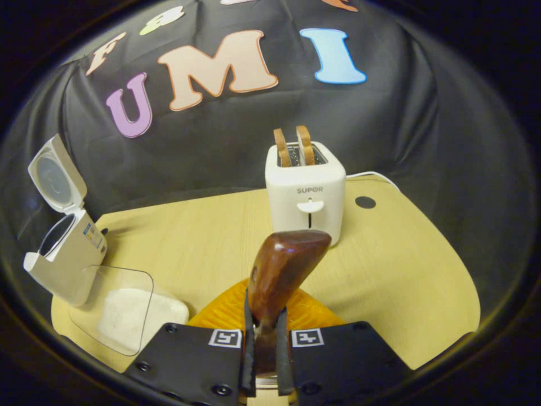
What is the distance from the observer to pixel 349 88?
421 mm

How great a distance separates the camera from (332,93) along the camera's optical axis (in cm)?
44.6

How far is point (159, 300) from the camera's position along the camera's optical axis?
23.1cm

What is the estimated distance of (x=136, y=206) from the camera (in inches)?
27.23

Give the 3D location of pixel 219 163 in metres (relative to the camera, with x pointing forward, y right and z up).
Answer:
(0.617, -0.182, 0.163)

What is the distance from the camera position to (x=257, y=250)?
353 millimetres

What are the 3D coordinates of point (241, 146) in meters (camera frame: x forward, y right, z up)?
(0.582, -0.097, 0.216)

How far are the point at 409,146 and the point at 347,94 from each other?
301 millimetres

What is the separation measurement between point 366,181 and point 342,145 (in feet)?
0.490

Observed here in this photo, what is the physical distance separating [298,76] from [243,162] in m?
0.388

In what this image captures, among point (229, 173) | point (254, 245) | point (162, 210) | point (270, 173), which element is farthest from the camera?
point (229, 173)

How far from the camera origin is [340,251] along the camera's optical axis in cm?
31.5

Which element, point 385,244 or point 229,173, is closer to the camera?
point 385,244

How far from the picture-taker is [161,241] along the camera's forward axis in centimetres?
40.1

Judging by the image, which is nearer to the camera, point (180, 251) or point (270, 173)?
point (270, 173)

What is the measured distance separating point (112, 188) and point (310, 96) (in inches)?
38.30

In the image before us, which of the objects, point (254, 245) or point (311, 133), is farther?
point (311, 133)

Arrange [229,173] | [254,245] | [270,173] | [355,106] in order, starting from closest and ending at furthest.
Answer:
[270,173] → [254,245] → [355,106] → [229,173]

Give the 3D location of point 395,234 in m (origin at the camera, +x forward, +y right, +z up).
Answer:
(0.318, 0.271, -0.074)

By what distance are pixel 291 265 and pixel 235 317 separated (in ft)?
0.174

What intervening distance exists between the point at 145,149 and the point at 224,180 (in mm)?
372

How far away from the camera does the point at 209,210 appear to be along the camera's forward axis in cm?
50.0

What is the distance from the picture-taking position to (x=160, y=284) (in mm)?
287
